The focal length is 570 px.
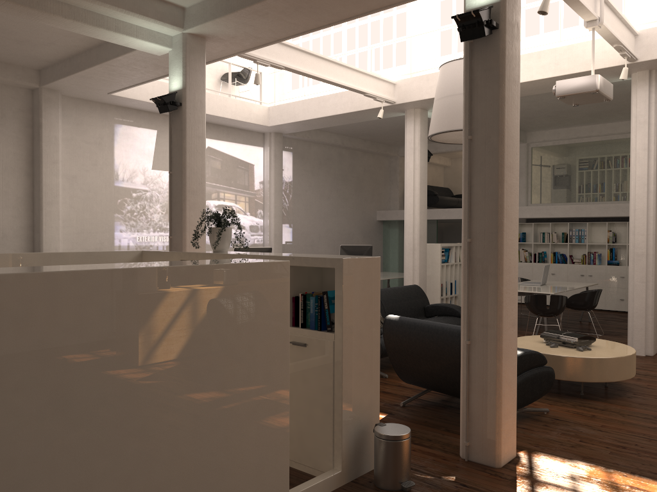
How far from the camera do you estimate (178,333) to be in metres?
3.52

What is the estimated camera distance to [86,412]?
3.08 meters

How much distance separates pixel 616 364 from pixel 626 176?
10.7 m

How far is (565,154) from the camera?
17192 mm

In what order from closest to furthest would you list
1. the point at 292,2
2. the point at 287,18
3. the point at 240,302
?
the point at 240,302, the point at 292,2, the point at 287,18

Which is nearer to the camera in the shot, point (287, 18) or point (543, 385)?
point (543, 385)

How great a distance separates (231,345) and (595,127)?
1571 cm

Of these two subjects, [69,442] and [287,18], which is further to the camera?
[287,18]

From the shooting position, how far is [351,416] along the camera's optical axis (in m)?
4.85

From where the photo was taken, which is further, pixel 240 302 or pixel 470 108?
pixel 470 108

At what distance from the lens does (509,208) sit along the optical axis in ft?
17.0

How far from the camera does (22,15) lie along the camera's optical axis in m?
7.03

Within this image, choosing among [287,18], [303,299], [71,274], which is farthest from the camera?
[287,18]

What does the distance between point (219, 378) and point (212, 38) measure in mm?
6164

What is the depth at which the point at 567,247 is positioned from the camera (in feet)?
55.4

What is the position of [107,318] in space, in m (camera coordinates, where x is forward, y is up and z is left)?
(3.16, -0.40, 1.23)

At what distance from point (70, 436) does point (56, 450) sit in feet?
0.29

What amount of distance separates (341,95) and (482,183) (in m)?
8.89

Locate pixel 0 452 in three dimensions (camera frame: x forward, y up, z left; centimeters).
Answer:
(276, -100, 159)

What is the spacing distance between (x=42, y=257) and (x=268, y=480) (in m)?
3.42

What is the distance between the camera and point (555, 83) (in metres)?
10.8

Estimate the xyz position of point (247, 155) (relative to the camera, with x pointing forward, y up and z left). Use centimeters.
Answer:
(1580, 250, 224)

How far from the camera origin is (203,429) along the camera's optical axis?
3675 mm
